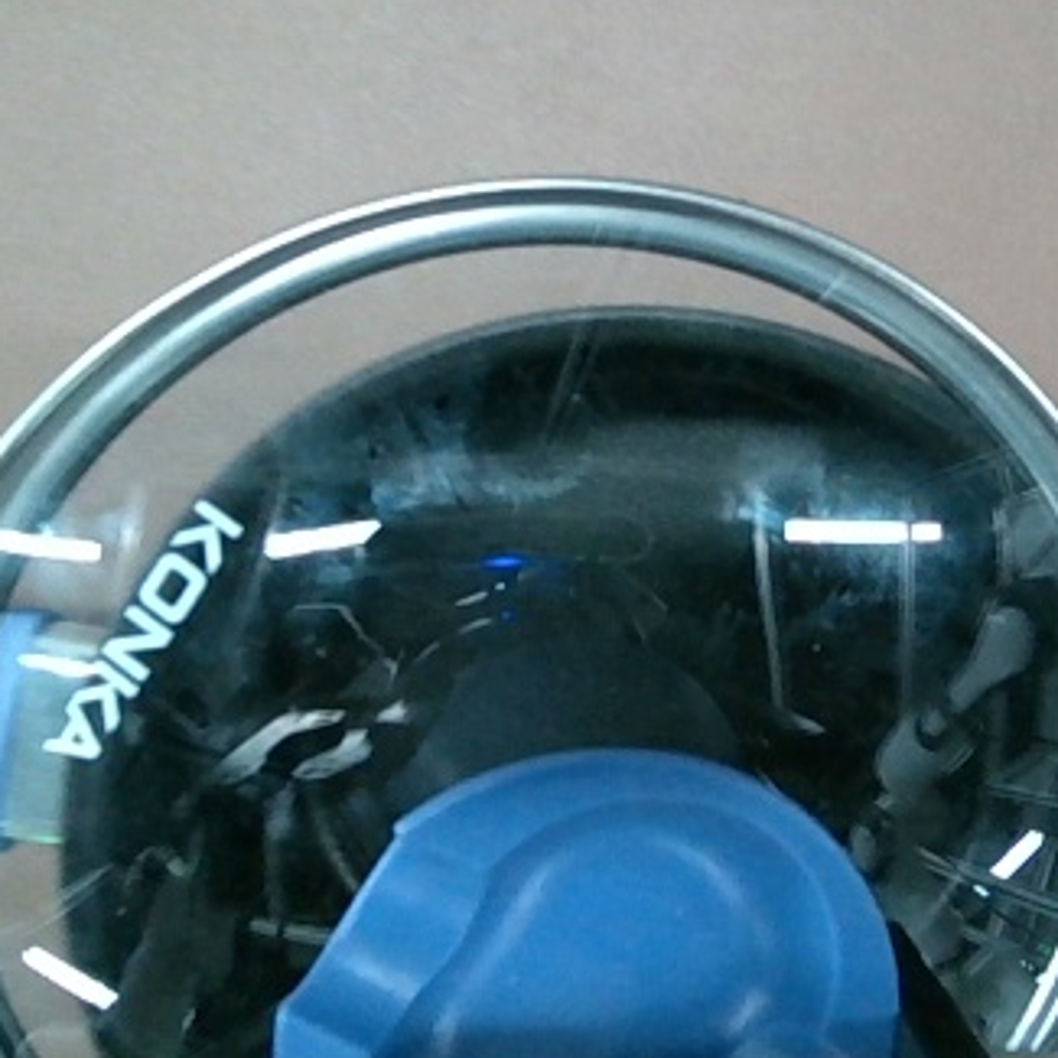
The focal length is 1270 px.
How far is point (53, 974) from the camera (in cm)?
16.3
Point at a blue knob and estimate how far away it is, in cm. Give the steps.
Location: (590, 981)
Endpoints: (281, 1004), (896, 1004)
Size in the image = 896 - 281 = 615 px
Real size: about 6.0 cm
Depth = focal length * real size / size in the image = 1270 * 6.0 / 615 = 12.4 cm
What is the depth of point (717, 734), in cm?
16.3
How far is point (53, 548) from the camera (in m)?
0.163
